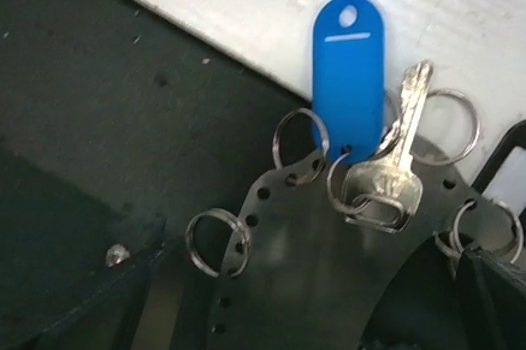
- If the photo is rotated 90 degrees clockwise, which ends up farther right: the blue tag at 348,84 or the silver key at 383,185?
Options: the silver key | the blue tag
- the blue tag
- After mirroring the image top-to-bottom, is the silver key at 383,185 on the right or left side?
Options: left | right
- right
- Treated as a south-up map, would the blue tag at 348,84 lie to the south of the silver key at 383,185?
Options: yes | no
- yes
